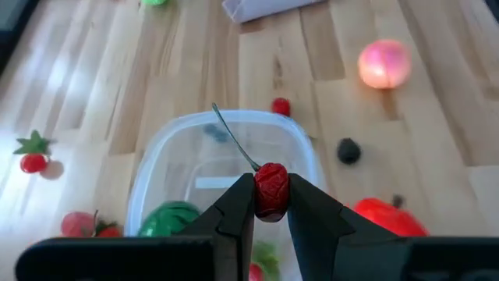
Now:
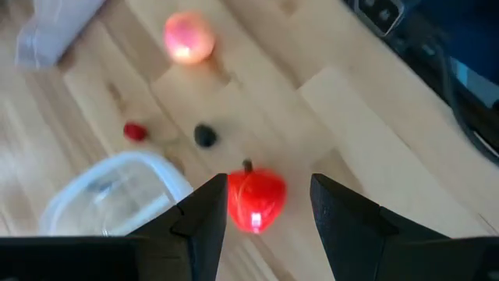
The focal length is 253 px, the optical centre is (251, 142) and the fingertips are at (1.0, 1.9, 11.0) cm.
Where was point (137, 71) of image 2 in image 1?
[309, 65]
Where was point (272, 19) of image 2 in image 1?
[469, 95]
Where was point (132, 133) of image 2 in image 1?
[282, 108]
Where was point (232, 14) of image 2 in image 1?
[428, 71]
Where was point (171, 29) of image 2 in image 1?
[383, 49]
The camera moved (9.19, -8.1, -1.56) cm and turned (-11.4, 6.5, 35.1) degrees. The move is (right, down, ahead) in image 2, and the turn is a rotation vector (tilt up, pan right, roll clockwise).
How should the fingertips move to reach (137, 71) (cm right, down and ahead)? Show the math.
In image 1: (309, 65)
Lens distortion: small
With the camera's turn undone = (309, 65) rotated by (11.4, -6.5, -35.1) degrees = (210, -3)
Parallax in y = -3 - 71 = -74 px
Pixels from centre = -3 - 142 = -145 px
Depth = (focal length * move down - pixels from centre * move ahead) / parallax = (253 * (-8.1) - (-145) * (-1.56)) / (-74) = (-2049.3 - 226.2) / (-74) = -2275.5 / (-74) = 30.8 cm
Right of the camera = (x - centre x) * depth / focal length = (137 - 251) * 30.8 / 253 = -13.9 cm
Down from the camera = (y - centre y) * depth / focal length = (71 - 142) * 30.8 / 253 = -8.6 cm
Offset = (right, down, depth) - fingertips = (-13.9, -8.6, 30.8) - (1.0, 1.9, 11.0) = (-14.9, -10.5, 19.8) cm
Would the fingertips close on that exact spot? no
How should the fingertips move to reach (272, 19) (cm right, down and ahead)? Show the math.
In image 1: (469, 95)
Lens distortion: small
With the camera's turn undone = (469, 95) rotated by (11.4, -6.5, -35.1) degrees = (363, -66)
Parallax in x = 363 - 272 = 91 px
Pixels from centre = 363 - 251 = 112 px
Depth = (focal length * move right - pixels from centre * move ahead) / parallax = (253 * 9.19 - 112 * (-1.56)) / 91 = (2325.07 - (-174.72)) / 91 = 2499.79 / 91 = 27.5 cm
Right of the camera = (x - centre x) * depth / focal length = (272 - 251) * 27.5 / 253 = 2.3 cm
Down from the camera = (y - centre y) * depth / focal length = (19 - 142) * 27.5 / 253 = -13.4 cm
Offset = (right, down, depth) - fingertips = (2.3, -13.4, 27.5) - (1.0, 1.9, 11.0) = (1.3, -15.3, 16.5) cm
Would the fingertips close on that exact spot? no
